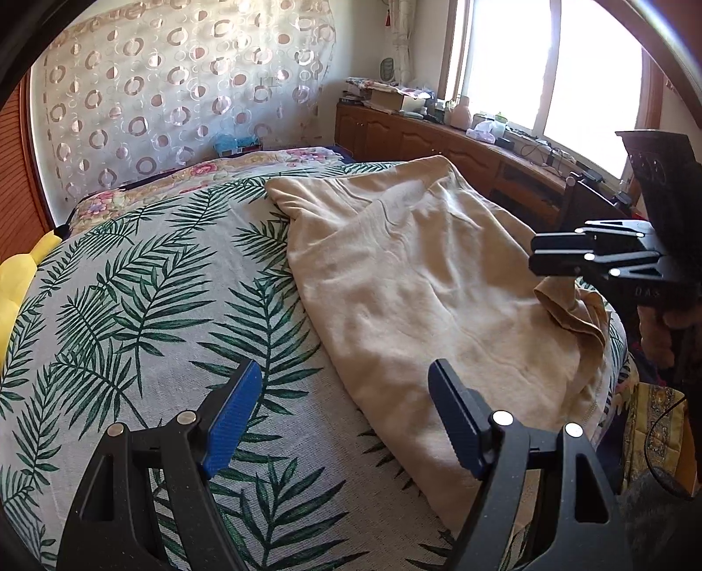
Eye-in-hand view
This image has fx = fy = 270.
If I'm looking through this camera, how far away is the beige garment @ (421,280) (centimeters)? 19.5 centimeters
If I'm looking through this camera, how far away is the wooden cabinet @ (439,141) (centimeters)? 126.2 centimeters
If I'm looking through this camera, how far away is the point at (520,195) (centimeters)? 99.9 centimeters
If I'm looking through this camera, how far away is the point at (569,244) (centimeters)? 16.6 centimeters
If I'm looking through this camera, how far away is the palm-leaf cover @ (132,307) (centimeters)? 16.1 centimeters
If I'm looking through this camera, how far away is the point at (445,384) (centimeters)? 9.2 centimeters
